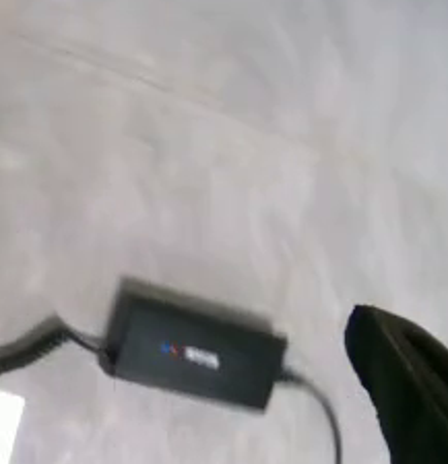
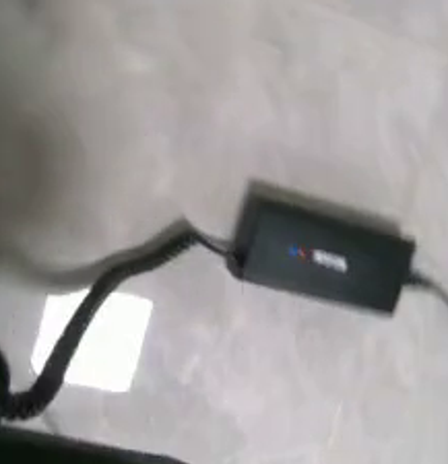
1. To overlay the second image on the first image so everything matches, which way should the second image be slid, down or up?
Down.
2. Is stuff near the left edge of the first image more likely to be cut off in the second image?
No.
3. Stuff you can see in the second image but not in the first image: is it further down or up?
Down.
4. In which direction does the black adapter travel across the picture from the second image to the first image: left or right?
Left.
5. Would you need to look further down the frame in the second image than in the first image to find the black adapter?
No.
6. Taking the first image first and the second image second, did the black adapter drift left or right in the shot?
Right.
